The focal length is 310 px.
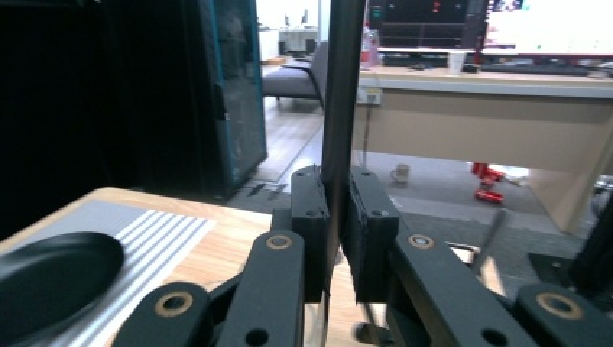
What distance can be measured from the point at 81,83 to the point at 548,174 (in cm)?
238.4

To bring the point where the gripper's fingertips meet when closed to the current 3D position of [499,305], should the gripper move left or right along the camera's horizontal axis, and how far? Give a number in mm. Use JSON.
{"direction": "right", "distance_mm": 24}

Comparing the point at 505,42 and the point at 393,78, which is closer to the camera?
the point at 393,78

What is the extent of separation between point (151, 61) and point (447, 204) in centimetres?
170.7

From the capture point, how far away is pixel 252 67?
1.92 m

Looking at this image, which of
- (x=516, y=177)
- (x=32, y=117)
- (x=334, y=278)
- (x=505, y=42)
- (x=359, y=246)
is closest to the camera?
(x=359, y=246)

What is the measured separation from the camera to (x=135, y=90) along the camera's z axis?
146.1cm

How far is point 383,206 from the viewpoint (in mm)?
80

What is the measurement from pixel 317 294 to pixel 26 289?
0.54 meters

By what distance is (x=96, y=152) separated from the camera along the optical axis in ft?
4.62

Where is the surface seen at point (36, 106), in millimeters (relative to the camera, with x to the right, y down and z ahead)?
(-991, -252, 1151)

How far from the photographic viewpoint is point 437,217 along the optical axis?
66.61 inches

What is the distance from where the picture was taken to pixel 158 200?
0.66 m

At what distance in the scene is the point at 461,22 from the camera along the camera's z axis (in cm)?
168.1

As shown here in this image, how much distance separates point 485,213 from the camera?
67.94 inches

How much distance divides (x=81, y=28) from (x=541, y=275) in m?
2.15

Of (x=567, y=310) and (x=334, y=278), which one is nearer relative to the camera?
(x=567, y=310)

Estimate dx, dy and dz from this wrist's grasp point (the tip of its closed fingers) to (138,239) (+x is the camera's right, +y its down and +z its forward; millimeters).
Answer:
(-298, 105, 429)

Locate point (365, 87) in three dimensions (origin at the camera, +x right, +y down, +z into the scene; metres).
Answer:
(0.295, -0.425, 1.534)

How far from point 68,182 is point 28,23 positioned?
0.60 metres

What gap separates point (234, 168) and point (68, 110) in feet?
2.77

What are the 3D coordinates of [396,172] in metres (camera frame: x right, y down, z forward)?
(0.606, -0.010, 2.063)

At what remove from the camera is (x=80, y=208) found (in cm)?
63.2

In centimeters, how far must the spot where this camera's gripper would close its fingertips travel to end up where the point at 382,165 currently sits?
222.4

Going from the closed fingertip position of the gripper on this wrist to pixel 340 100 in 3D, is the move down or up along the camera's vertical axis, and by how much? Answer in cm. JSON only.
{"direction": "up", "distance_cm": 2.7}

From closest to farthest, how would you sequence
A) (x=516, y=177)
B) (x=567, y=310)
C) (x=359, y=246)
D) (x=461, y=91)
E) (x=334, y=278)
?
(x=567, y=310), (x=359, y=246), (x=334, y=278), (x=461, y=91), (x=516, y=177)

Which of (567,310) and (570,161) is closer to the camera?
(567,310)
